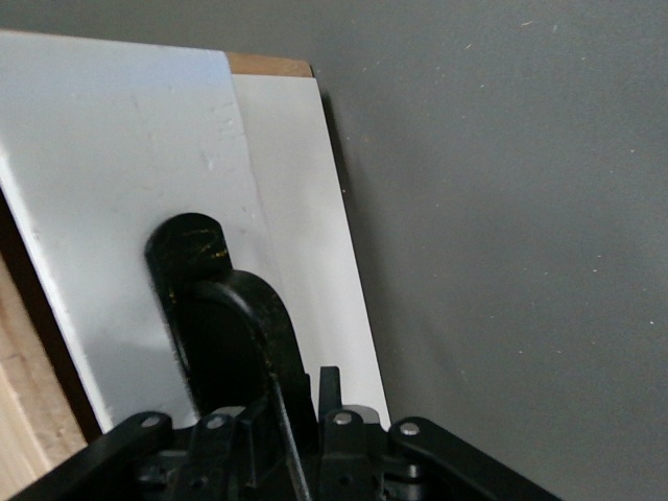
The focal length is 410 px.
relative depth the spot at pixel (553, 437) wrt the spot at pixel (652, 181) (cm) = 6.9
camera proximity the spot at pixel (388, 384) vs the spot at pixel (650, 451) = spot at pixel (650, 451)
which farther the spot at pixel (558, 218) vs the spot at pixel (197, 243) = spot at pixel (558, 218)
sensor-to-spot at pixel (599, 319) distance (cm) = 22.8
